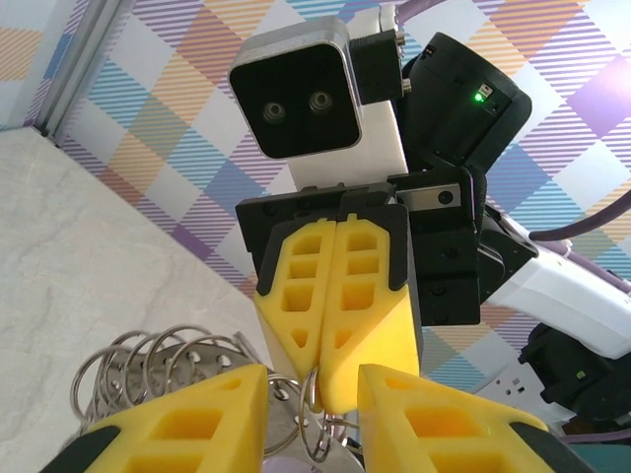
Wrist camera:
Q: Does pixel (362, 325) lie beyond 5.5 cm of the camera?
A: yes
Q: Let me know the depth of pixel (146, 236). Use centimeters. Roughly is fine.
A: around 67 cm
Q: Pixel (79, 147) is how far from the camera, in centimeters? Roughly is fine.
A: around 74 cm
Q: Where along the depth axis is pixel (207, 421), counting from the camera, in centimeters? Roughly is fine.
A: around 7 cm
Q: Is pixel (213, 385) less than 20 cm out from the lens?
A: yes
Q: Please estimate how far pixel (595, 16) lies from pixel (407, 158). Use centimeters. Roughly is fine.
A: around 55 cm
